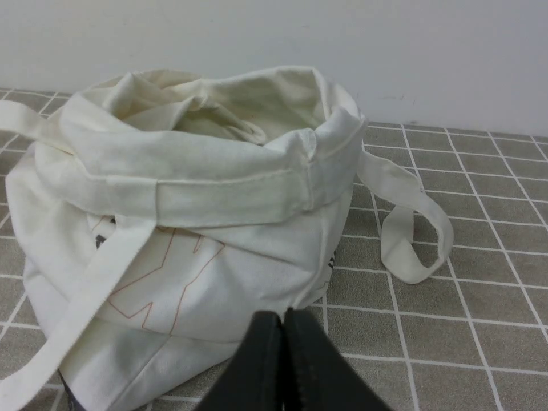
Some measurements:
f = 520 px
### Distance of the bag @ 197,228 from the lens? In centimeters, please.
24.7 centimeters

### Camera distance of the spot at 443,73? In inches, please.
22.2 inches

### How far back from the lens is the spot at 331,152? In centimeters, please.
26.1 centimeters

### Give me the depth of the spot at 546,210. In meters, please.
0.476 meters

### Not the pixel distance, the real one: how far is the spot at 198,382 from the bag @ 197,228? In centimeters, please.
9.0 centimeters

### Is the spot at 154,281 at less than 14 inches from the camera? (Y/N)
Y

